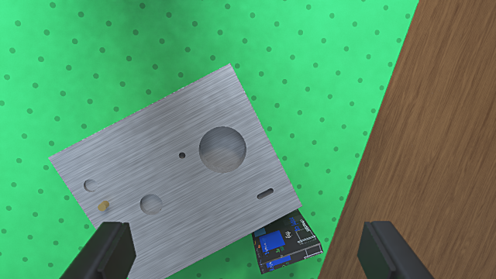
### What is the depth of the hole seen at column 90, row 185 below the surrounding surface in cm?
0.3

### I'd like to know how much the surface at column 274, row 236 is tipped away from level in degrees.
90

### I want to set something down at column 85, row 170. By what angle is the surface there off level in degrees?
0

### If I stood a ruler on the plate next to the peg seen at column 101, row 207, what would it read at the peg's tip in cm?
0.7

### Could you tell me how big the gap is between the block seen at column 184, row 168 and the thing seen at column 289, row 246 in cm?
1.8

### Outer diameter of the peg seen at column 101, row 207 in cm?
0.6

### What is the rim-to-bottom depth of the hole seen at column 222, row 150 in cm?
1.9

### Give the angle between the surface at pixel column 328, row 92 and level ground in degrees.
0

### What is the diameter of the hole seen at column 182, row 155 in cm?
0.5

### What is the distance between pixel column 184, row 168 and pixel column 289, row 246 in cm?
11.0

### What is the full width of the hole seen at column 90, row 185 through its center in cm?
1.1

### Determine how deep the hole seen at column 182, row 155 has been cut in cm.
0.9

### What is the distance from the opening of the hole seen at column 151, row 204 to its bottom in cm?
0.6

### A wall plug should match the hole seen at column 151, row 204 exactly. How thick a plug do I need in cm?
1.8

